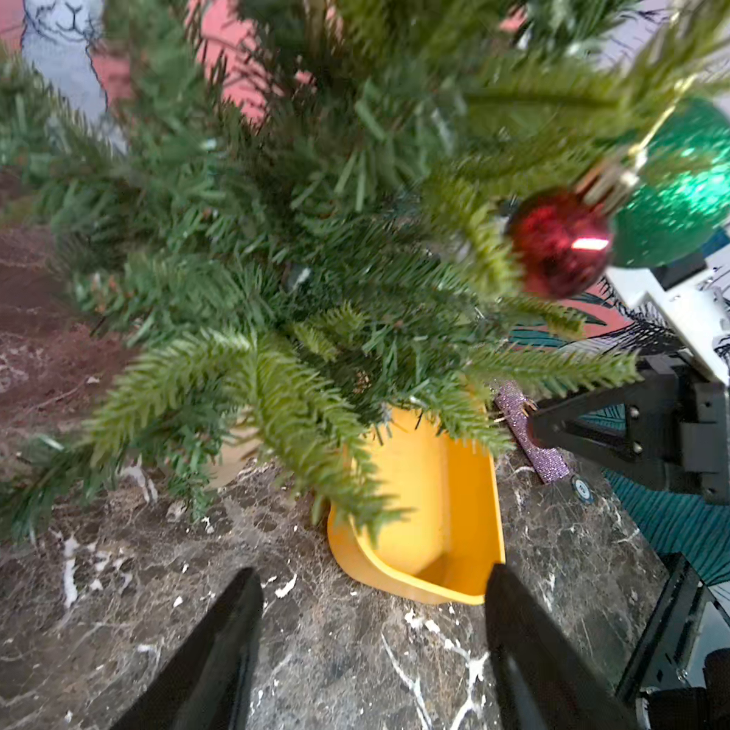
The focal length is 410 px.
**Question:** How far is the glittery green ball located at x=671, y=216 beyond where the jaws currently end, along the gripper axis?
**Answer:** Approximately 3.1 inches.

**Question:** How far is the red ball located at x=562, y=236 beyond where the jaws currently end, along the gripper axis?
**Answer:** Approximately 1.6 inches.

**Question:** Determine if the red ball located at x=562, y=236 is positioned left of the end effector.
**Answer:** nope

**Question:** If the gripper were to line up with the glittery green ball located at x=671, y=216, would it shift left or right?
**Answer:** It's right for the glittery green ball located at x=671, y=216.

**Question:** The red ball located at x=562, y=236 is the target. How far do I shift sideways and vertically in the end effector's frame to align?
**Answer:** The in-plane displacement from the gripper axis to the red ball located at x=562, y=236 amounts to 1.9 inches right and 2.6 inches up.

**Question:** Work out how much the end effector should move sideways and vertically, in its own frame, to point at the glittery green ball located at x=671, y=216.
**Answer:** Aligning the claw with the glittery green ball located at x=671, y=216 in gripper coordinates takes 3.9 inches right and 2.6 inches up.

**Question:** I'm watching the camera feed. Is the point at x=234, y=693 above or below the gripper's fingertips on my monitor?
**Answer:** In the photo, the point at x=234, y=693 is below the gripper's fingertips.

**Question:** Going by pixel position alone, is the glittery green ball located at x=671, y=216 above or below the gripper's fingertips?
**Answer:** The glittery green ball located at x=671, y=216 appears above the gripper's fingertips in the image.

